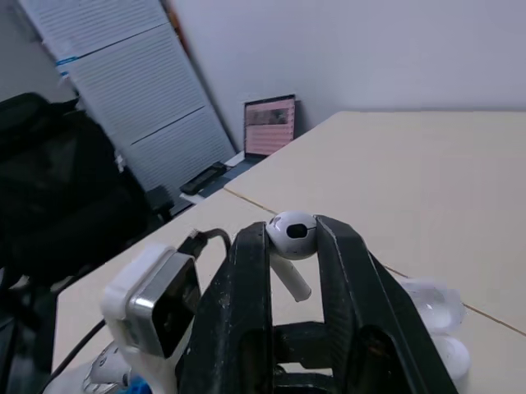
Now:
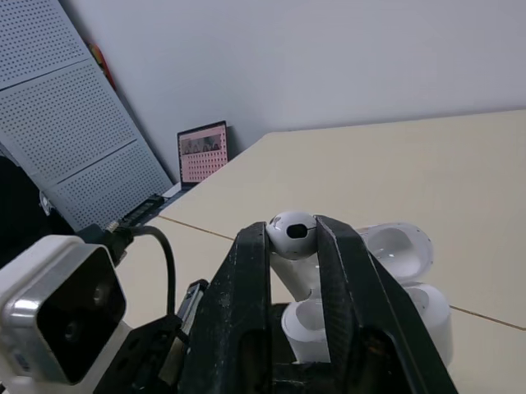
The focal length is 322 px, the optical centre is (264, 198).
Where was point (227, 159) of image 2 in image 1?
[293, 135]
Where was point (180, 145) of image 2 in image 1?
[246, 115]
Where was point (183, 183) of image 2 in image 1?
[246, 153]
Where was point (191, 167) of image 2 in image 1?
[256, 139]
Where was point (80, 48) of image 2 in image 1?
[159, 13]
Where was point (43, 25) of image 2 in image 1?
out of view
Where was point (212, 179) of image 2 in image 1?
[276, 156]
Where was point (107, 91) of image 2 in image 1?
[180, 57]
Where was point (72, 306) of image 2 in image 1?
moved
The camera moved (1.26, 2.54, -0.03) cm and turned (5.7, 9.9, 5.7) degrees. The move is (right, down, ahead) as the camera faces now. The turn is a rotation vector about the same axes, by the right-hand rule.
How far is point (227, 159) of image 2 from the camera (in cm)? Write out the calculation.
Same point in image 1: (293, 135)
Lens distortion: small
With the camera's turn undone = (293, 135) rotated by (-5.7, -9.9, -5.7) degrees = (233, 168)
Disparity in y = 168 - 159 = 9 px, too small to triangulate
Estimated depth ≈ 93.7 cm
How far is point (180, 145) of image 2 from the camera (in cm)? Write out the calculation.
Same point in image 1: (246, 115)
Lens distortion: small
With the camera's turn undone = (246, 115) rotated by (-5.7, -9.9, -5.7) degrees = (183, 152)
Disparity in y = 152 - 145 = 7 px, too small to triangulate
Estimated depth ≈ 108.4 cm
